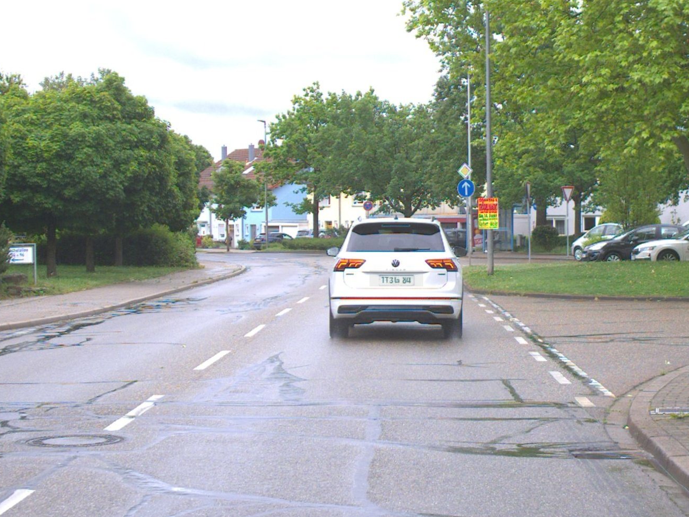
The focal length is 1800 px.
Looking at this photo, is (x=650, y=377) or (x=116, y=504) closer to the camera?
(x=116, y=504)

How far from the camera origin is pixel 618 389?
1667cm

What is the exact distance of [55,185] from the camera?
49.8 m

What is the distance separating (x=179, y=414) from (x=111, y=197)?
3635 centimetres

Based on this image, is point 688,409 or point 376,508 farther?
point 688,409

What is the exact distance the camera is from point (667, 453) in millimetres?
11857

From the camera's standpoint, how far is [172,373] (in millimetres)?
18865

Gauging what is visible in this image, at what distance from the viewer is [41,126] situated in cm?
4967

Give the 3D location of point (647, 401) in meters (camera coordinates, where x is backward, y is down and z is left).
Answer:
(-15.03, 1.19, -2.53)

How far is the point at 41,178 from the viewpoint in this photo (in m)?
49.6

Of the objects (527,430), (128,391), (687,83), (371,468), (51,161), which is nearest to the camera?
(371,468)

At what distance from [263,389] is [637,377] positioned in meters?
3.88

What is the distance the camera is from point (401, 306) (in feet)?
76.4

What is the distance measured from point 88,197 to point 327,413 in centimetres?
3662

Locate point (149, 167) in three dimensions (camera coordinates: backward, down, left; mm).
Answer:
(-50434, -2526, 5447)

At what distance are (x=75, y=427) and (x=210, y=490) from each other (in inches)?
137

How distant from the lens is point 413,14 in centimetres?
5398

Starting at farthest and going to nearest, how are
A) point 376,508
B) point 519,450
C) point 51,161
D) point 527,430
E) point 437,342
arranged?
point 51,161 > point 437,342 > point 527,430 > point 519,450 > point 376,508

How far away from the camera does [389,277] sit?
2318 cm

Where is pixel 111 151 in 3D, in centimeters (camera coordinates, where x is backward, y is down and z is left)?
(-4979, -294, 643)

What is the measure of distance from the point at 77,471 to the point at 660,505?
3.64 m

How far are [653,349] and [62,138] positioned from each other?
98.4 ft

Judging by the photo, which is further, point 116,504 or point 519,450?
point 519,450
